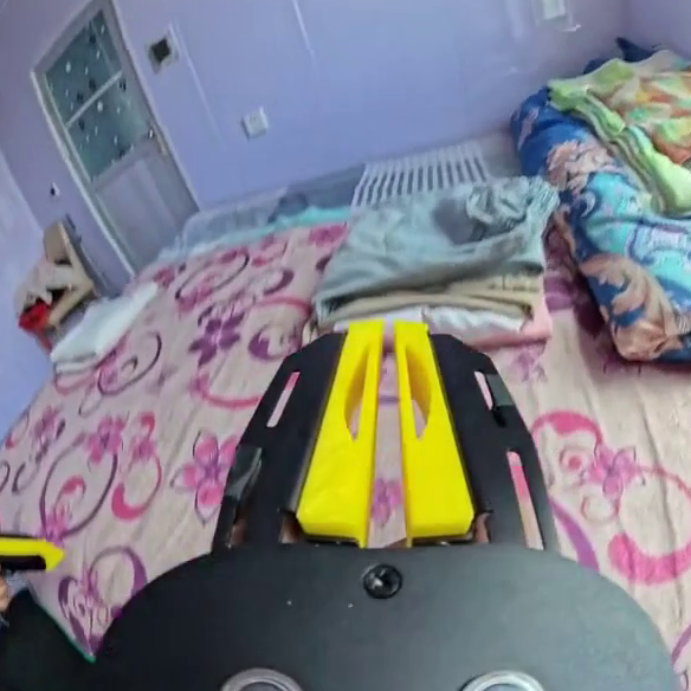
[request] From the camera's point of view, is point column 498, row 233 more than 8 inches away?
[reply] yes
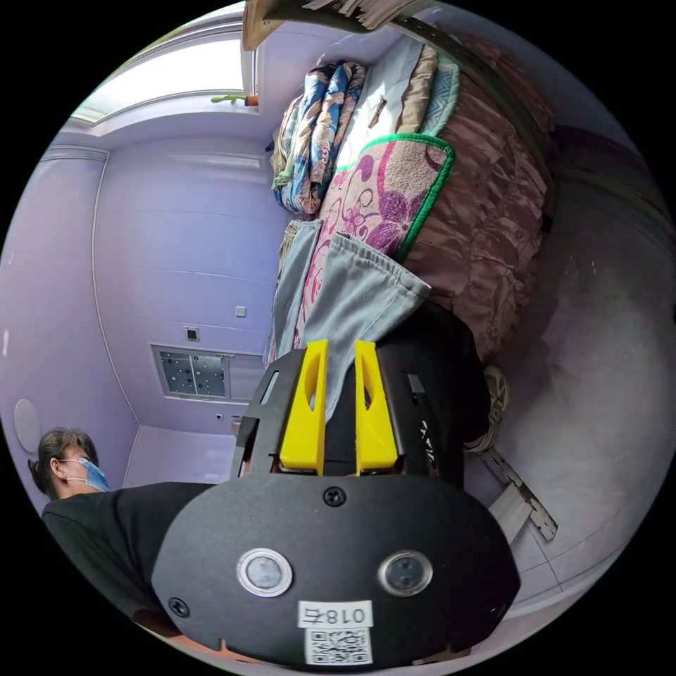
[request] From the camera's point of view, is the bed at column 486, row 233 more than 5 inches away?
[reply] yes
